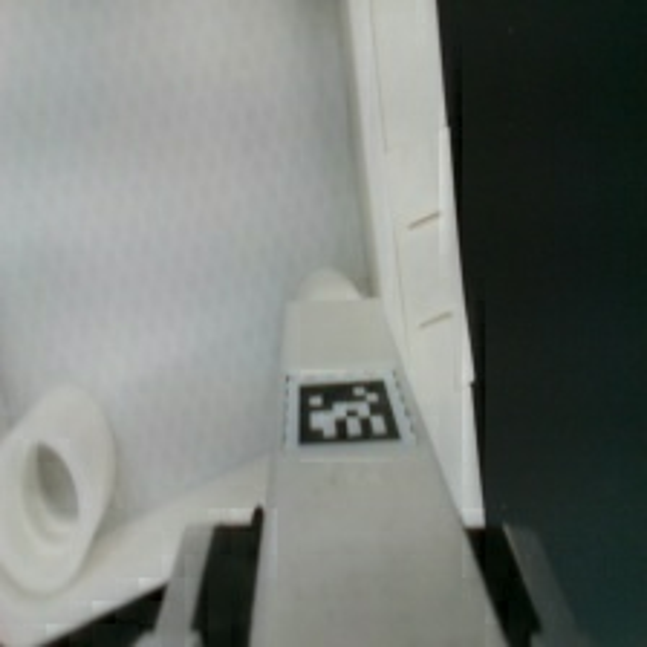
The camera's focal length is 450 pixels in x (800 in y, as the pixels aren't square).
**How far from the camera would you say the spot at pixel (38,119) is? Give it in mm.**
~167 mm

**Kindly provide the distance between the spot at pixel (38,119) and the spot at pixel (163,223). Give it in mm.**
~48 mm

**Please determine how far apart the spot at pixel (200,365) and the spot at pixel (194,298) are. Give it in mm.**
~15 mm

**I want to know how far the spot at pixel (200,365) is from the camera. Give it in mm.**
~182 mm

